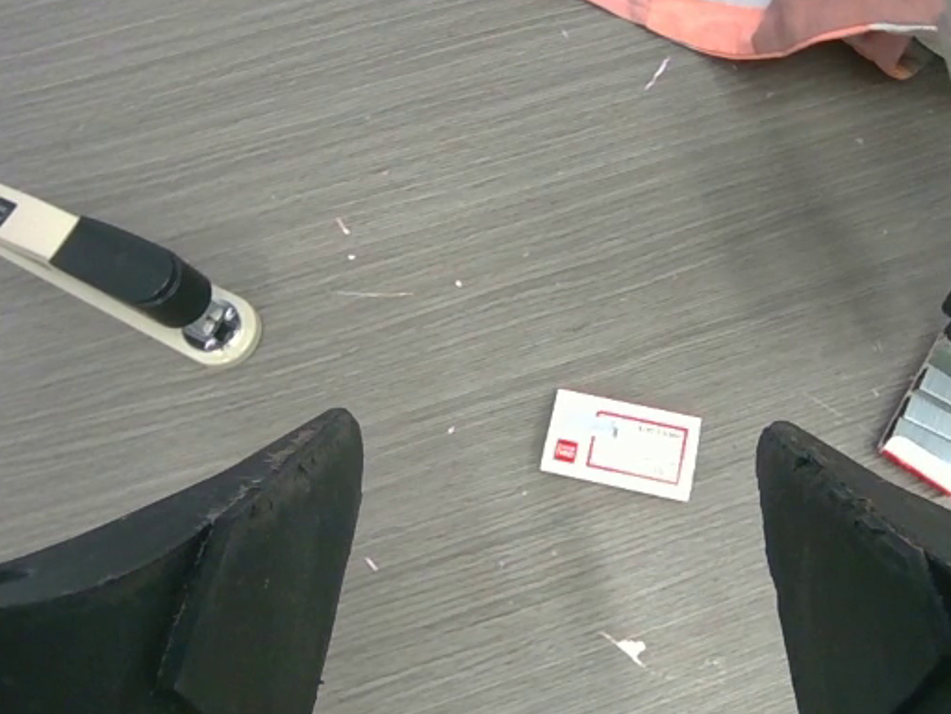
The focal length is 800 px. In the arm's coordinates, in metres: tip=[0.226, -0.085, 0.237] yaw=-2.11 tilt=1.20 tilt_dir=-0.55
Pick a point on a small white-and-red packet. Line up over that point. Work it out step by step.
Small white-and-red packet: pixel (618, 444)
Spot straight below the gripper: (553, 536)
Gap right in the image ≈ 0.030 m
Gap up in the image ≈ 0.040 m
Image right, in the arm's axes = (cos(yaw), sin(yaw)) = (cos(-2.11), sin(-2.11)) = (-0.513, -0.858)
Image up, in the arm's axes = (-sin(yaw), cos(yaw)) = (0.858, -0.513)
Move = gap right · image right + gap up · image up = 0.030 · (-0.513, -0.858) + 0.040 · (0.858, -0.513) = (0.019, -0.046) m
Goal = tip + move = (0.226, -0.085) + (0.019, -0.046) = (0.245, -0.131) m
Distance to move = √(0.019² + (-0.046)²) = 0.050 m
Lined up before moving (within 0.02 m)? 0.050 ≥ 0.02, so no
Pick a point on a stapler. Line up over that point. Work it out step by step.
Stapler: pixel (112, 267)
Spot straight below the gripper: (553, 536)
Gap right in the image ≈ -0.182 m
Gap up in the image ≈ 0.102 m
Image right, in the arm's axes = (cos(yaw), sin(yaw)) = (cos(-2.11), sin(-2.11)) = (-0.513, -0.858)
Image up, in the arm's axes = (-sin(yaw), cos(yaw)) = (0.858, -0.513)
Move = gap right · image right + gap up · image up = -0.182 · (-0.513, -0.858) + 0.102 · (0.858, -0.513) = (0.181, 0.104) m
Goal = tip + move = (0.226, -0.085) + (0.181, 0.104) = (0.407, 0.019) m
Distance to move = √(0.181² + 0.104²) = 0.209 m
Lined up before moving (within 0.02 m)? 0.209 ≥ 0.02, so no
